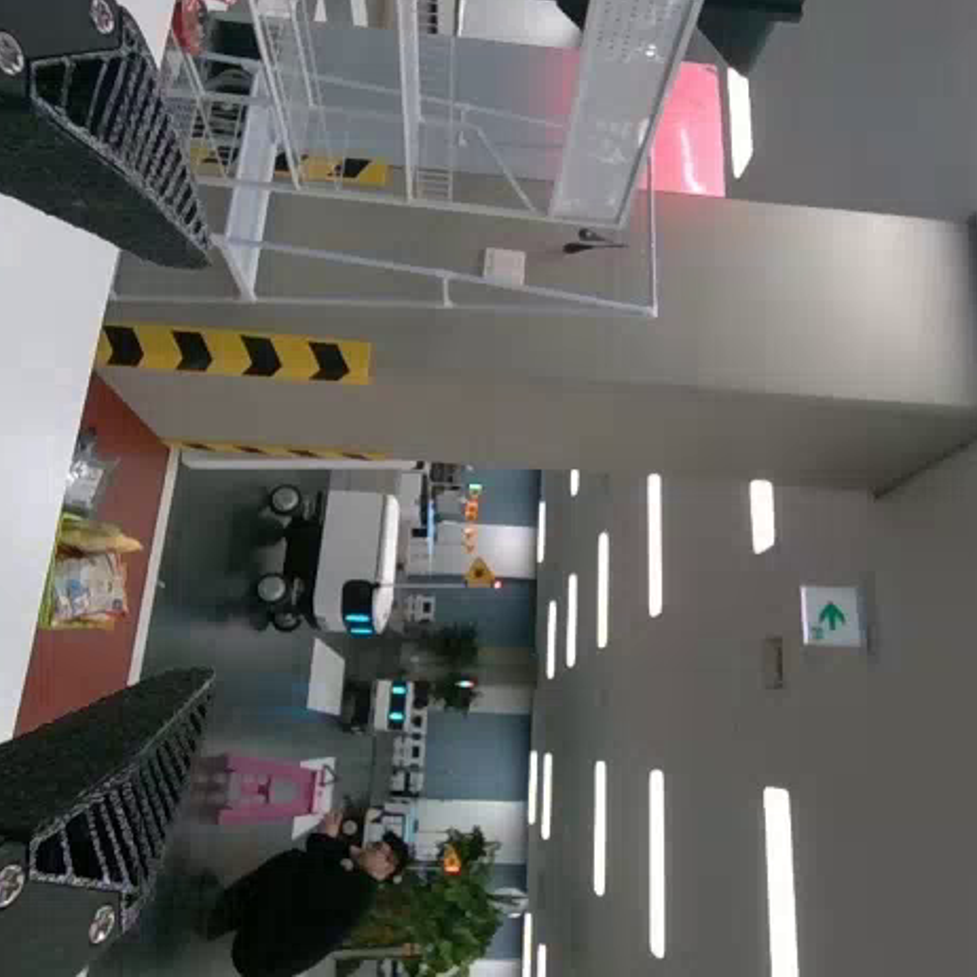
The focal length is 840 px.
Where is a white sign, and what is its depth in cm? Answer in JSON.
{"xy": [832, 607], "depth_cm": 322.9}
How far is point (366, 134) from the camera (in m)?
2.527
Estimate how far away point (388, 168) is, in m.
2.562
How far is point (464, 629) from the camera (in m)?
10.190
